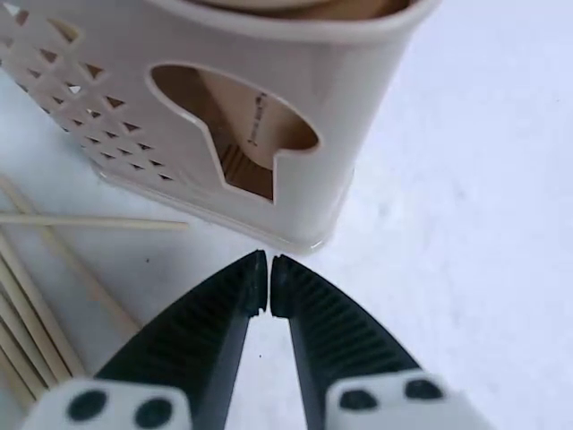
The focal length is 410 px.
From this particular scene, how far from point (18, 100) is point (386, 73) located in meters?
0.253

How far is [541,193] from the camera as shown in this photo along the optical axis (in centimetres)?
23.0

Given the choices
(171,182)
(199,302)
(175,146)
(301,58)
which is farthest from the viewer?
(171,182)

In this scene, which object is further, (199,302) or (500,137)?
(500,137)

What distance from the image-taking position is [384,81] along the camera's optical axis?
91 mm

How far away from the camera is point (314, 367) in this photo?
0.087 meters

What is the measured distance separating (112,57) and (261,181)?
0.073m

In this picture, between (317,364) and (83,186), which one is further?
(83,186)

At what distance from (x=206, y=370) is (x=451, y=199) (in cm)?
18.5

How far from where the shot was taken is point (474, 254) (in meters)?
0.217

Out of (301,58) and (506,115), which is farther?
(506,115)

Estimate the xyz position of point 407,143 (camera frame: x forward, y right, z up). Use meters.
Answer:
(0.240, 0.075, 0.038)

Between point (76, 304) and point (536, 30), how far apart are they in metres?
0.327

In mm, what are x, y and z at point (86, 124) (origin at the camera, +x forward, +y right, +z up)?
(160, -76, 33)

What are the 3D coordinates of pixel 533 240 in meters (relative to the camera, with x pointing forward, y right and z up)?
(0.220, 0.136, -0.017)

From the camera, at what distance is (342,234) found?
22.0 centimetres

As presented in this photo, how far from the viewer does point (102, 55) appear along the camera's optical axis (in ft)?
0.359

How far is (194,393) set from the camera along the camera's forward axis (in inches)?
3.08

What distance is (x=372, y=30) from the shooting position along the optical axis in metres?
0.069

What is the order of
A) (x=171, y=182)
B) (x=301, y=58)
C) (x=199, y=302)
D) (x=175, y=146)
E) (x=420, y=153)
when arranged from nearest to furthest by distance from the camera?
1. (x=301, y=58)
2. (x=199, y=302)
3. (x=175, y=146)
4. (x=171, y=182)
5. (x=420, y=153)

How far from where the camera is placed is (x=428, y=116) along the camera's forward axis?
0.247m

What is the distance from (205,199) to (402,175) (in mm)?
113

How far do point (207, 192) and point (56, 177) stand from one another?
0.344 feet
